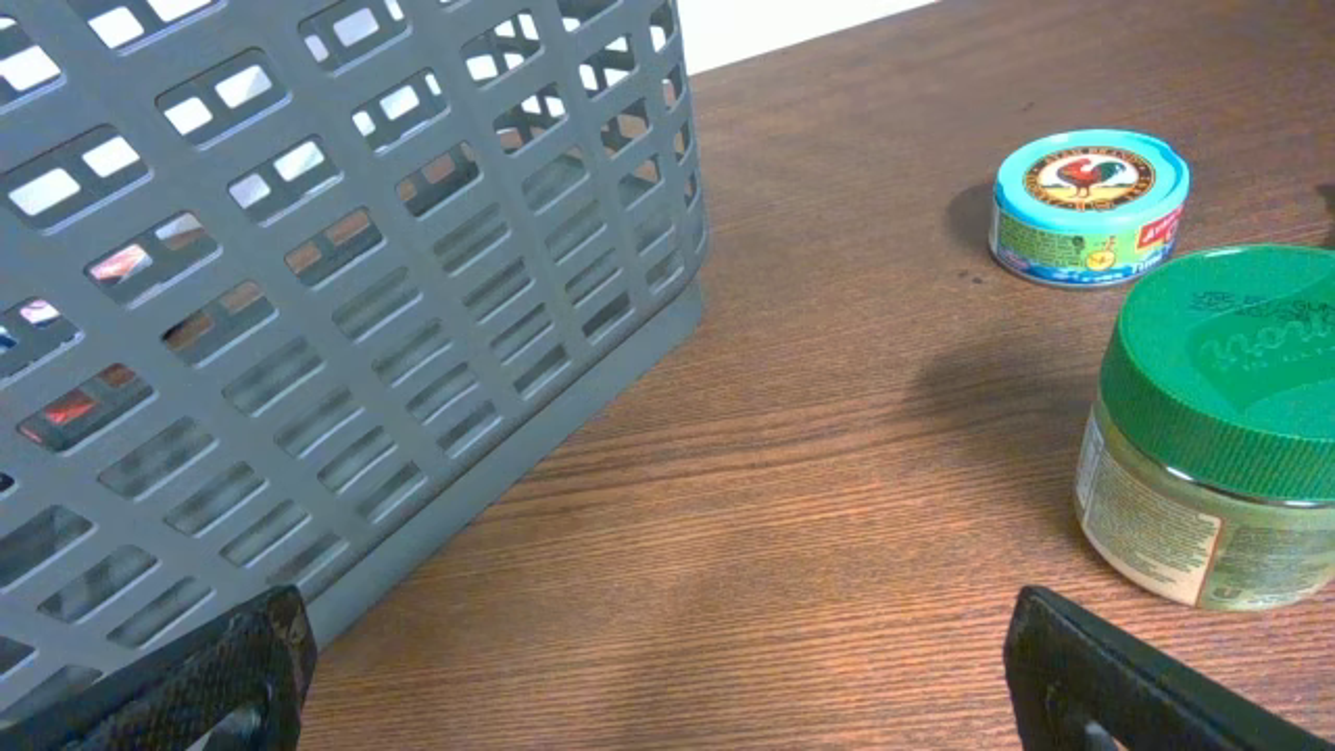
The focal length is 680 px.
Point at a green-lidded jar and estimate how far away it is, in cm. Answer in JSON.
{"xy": [1206, 457], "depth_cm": 15.6}
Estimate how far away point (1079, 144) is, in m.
0.308
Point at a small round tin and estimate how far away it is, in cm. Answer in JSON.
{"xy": [1091, 184], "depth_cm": 28.9}
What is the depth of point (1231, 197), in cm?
30.5
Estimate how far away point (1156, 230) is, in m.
0.275
